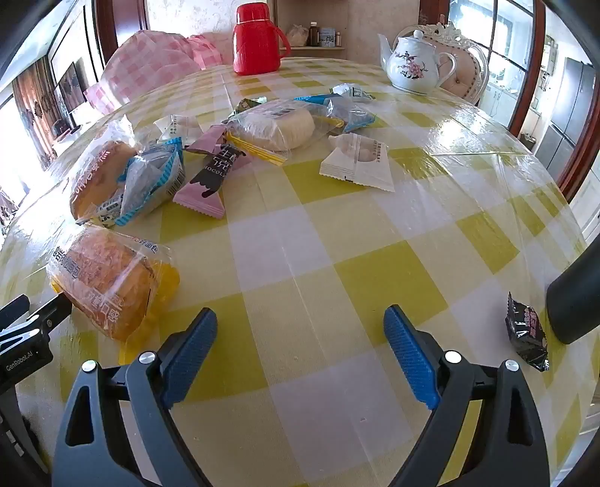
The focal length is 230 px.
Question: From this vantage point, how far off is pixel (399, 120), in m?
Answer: around 0.29 m

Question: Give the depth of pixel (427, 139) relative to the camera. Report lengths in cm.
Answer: around 25 cm

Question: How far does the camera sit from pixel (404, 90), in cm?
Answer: around 40 cm

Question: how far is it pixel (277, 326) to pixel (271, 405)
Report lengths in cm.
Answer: around 4 cm

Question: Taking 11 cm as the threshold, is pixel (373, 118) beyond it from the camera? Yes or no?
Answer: yes

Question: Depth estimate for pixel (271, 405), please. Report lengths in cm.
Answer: around 9 cm

